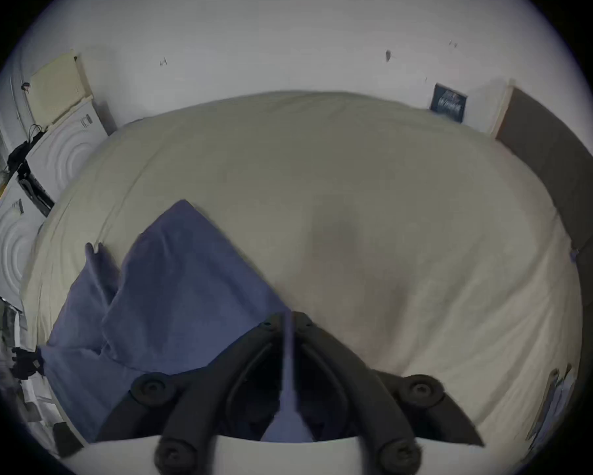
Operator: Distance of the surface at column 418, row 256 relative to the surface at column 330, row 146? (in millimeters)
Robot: It comes to 220 millimetres.
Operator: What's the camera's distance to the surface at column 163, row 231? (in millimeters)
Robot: I'd estimate 189 millimetres.
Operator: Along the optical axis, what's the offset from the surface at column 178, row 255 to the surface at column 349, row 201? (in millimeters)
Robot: Roughly 40 millimetres farther from the camera.
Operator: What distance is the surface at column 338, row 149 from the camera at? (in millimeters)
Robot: I'd estimate 283 millimetres.
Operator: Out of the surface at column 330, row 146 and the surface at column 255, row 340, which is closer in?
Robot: The surface at column 255, row 340 sits closer.
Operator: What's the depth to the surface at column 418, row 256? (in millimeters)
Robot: The surface at column 418, row 256 sits about 171 millimetres away.
